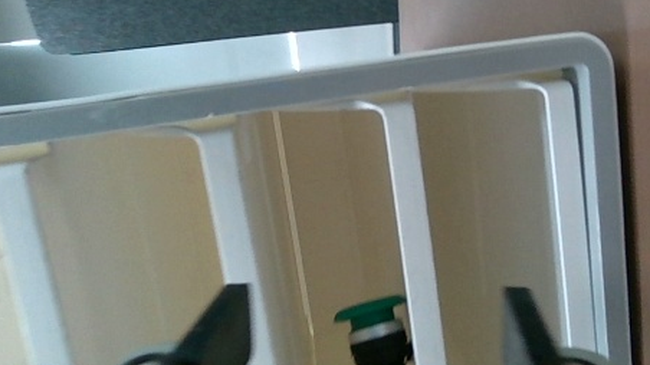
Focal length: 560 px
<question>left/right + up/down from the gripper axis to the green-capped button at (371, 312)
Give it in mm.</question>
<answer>Left 8 millimeters, down 40 millimeters</answer>
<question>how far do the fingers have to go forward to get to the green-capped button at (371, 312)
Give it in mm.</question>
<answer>98 millimeters</answer>
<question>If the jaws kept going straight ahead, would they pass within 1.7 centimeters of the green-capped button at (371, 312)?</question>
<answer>No</answer>
